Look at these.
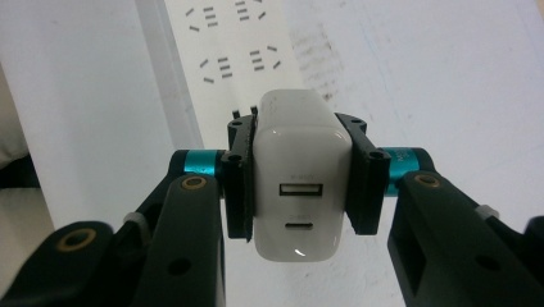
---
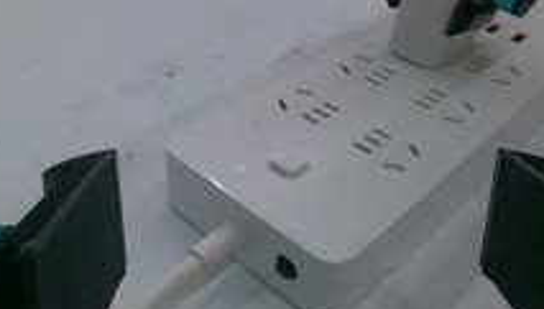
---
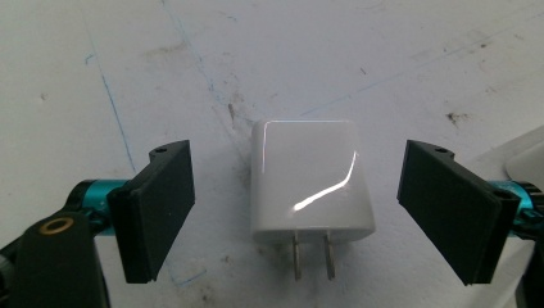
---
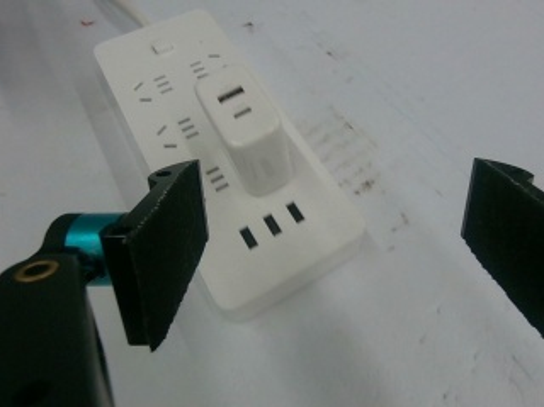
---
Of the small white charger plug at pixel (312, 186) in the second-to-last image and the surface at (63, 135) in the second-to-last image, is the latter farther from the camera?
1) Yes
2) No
1
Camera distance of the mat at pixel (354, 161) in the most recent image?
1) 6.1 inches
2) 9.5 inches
2
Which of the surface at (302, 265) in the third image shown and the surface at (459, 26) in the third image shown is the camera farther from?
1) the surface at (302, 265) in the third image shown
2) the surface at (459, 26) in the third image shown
2
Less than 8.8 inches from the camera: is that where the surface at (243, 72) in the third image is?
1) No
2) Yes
2
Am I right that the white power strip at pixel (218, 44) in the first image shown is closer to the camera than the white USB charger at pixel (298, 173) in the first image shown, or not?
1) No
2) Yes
1
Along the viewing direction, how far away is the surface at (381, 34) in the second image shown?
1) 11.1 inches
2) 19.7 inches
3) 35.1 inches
1
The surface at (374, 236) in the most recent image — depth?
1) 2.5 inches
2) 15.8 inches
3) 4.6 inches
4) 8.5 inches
4
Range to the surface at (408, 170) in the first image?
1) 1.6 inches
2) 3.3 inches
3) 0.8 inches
2
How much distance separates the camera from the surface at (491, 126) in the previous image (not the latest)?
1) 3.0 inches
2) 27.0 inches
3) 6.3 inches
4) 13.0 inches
3
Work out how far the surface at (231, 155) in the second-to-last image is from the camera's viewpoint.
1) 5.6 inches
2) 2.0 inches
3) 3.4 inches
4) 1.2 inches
1
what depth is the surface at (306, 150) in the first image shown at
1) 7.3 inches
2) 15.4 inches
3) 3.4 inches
3
